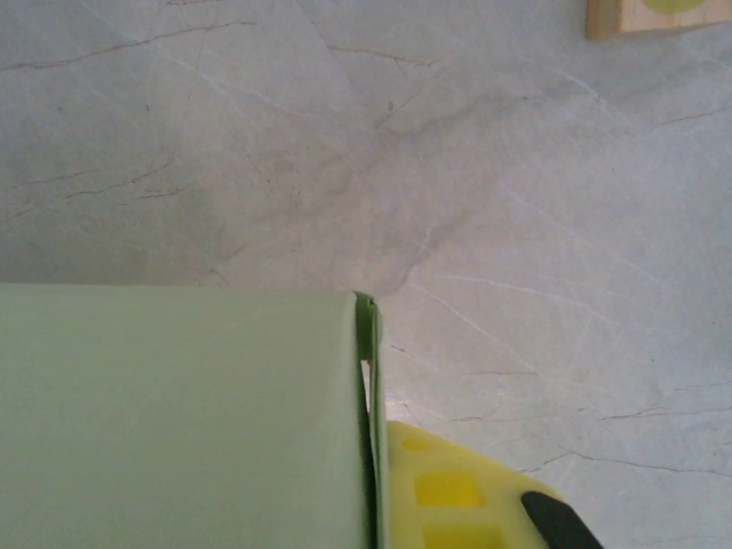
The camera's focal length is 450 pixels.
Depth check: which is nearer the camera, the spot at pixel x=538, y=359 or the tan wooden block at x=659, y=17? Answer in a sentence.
In this photo, of the spot at pixel x=538, y=359 and the tan wooden block at x=659, y=17, the one closer to the camera is the tan wooden block at x=659, y=17.
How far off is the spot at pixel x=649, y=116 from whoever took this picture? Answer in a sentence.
The z-distance from the camera to the spot at pixel x=649, y=116 is 127 millimeters.
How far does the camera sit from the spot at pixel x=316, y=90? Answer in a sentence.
The estimated depth of the spot at pixel x=316, y=90 from the camera is 117 millimeters.
